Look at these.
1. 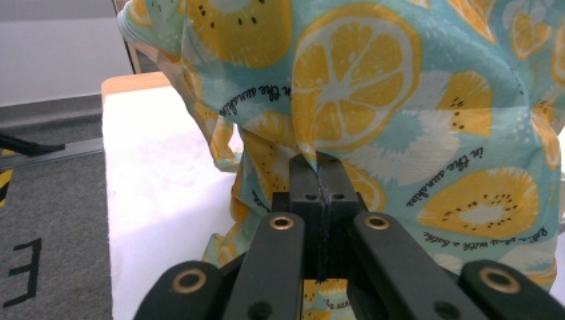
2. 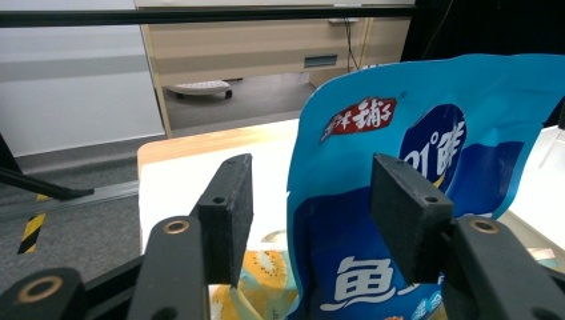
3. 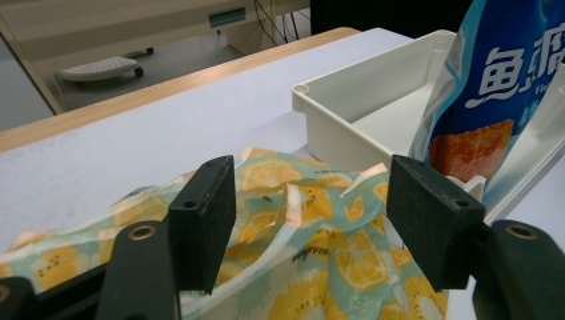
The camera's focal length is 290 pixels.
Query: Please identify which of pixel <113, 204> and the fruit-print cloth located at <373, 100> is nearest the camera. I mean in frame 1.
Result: The fruit-print cloth located at <373, 100>.
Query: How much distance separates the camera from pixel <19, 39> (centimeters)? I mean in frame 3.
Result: 108.2 centimeters.
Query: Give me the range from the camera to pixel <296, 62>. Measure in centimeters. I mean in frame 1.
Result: 10.2 centimeters.
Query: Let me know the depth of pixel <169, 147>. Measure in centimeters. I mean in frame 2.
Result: 52.1 centimeters.
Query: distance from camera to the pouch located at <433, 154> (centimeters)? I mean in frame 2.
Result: 15.1 centimeters.
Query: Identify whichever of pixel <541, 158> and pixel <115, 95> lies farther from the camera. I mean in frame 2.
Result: Pixel <115, 95>.
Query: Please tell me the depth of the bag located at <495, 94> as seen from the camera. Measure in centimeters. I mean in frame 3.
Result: 19.5 centimeters.
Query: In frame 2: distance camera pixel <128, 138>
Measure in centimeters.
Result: 144.8 centimeters.
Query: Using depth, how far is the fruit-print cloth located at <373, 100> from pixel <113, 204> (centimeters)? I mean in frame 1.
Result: 27.5 centimeters.
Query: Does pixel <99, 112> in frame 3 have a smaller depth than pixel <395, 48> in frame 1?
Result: No.
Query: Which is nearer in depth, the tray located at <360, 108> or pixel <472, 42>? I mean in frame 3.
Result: Pixel <472, 42>.
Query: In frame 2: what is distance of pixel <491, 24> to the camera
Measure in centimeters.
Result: 133.2 centimeters.
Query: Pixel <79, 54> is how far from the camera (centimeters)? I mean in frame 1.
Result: 123.1 centimeters.
